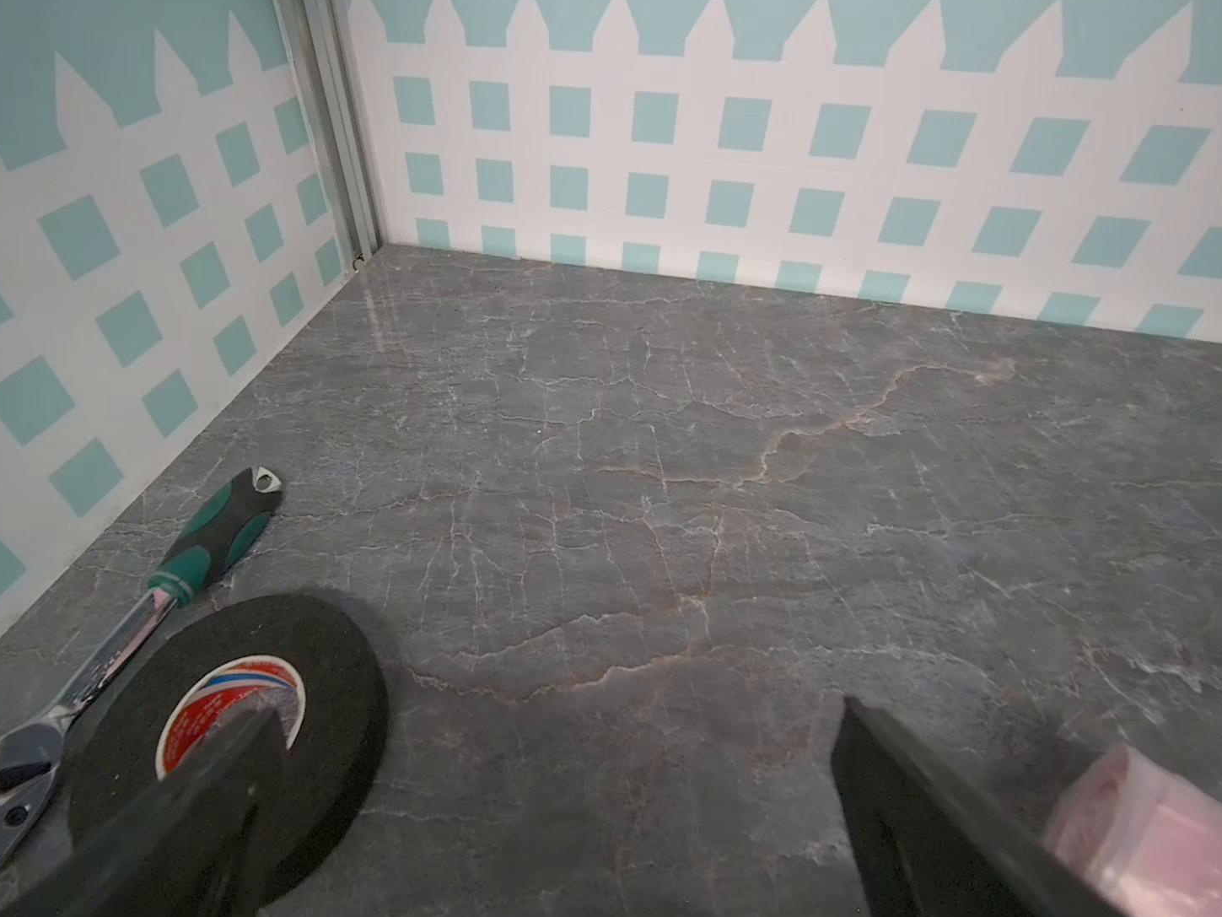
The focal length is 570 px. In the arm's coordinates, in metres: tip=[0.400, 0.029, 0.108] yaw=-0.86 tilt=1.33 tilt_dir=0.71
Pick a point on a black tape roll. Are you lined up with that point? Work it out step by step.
Black tape roll: at (303, 629)
Going straight down, the gripper lands at: (555, 905)
Offset right in the picture ≈ -0.090 m
Offset up in the picture ≈ 0.069 m
Picture right, in the arm's axes = (cos(yaw), sin(yaw)) = (cos(-0.86), sin(-0.86)) = (0.652, -0.758)
Picture up, in the arm's axes = (-sin(yaw), cos(yaw)) = (0.758, 0.652)
Move = offset right × picture right + offset up × picture up = -0.090 × (0.652, -0.758) + 0.069 × (0.758, 0.652) = (-0.006, 0.113) m
New position = tip + move = (0.400, 0.029) + (-0.006, 0.113) = (0.394, 0.142) m
Distance to move = √((-0.006)² + 0.113²) = 0.113 m
Lined up (within 0.02 m)? 0.113 ≥ 0.02, so no
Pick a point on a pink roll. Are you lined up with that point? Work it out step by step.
Pink roll: at (1169, 854)
Going straight down, the gripper lands at: (555, 905)
Offset right in the picture ≈ 0.145 m
Offset up in the picture ≈ 0.000 m
Picture right, in the arm's axes = (cos(yaw), sin(yaw)) = (cos(-0.86), sin(-0.86)) = (0.652, -0.758)
Picture up, in the arm's axes = (-sin(yaw), cos(yaw)) = (0.758, 0.652)
Move = offset right × picture right + offset up × picture up = 0.145 × (0.652, -0.758) + 0.000 × (0.758, 0.652) = (0.095, -0.110) m
New position = tip + move = (0.400, 0.029) + (0.095, -0.110) = (0.495, -0.081) m
Distance to move = √(0.095² + (-0.110)²) = 0.145 m
Lined up (within 0.02 m)? 0.145 ≥ 0.02, so no
